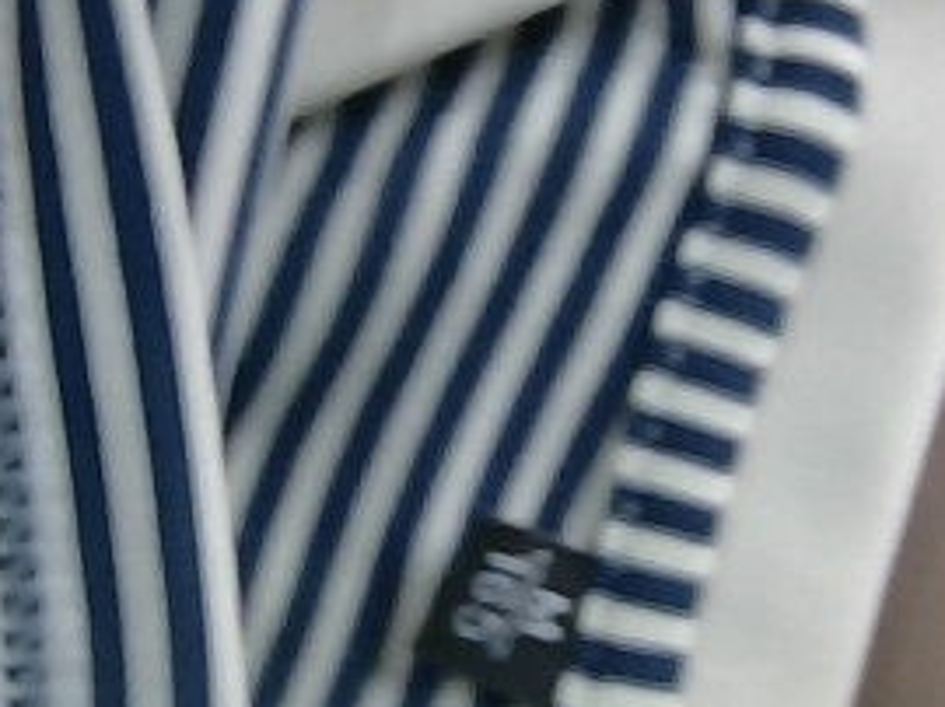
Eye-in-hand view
<question>Please work out how wide the small dark label seen at x=505, y=617 is.</question>
<answer>approximately 1.3 centimetres</answer>
